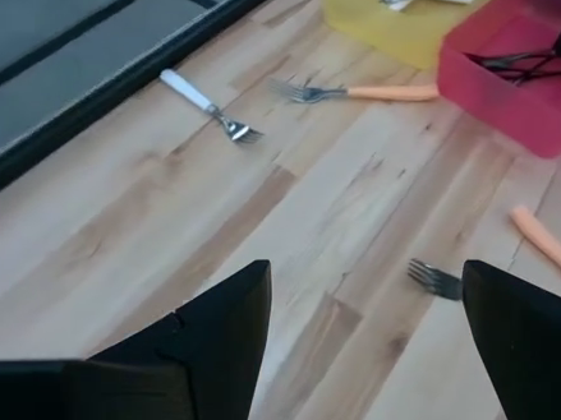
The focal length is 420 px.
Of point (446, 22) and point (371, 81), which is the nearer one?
point (371, 81)

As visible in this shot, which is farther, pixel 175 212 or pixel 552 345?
pixel 175 212

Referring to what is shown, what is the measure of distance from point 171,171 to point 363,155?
20.3cm

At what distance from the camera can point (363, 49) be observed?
1.756 feet

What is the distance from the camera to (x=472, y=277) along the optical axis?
0.096 meters

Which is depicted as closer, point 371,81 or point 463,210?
point 463,210

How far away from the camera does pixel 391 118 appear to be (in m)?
0.473

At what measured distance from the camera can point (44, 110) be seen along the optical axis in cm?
161.3

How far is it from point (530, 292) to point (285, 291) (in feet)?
0.997

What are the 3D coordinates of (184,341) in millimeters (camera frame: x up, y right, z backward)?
(-20, -15, -66)

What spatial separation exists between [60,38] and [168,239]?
178.1cm

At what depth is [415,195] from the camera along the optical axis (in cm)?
41.8

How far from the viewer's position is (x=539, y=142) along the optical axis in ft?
1.396

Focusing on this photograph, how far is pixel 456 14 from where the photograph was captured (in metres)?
0.564

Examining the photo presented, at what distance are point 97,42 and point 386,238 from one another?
1792 mm

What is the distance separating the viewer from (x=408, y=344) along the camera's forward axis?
343mm

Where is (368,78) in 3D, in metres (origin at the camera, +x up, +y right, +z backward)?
(0.165, 0.111, -0.508)
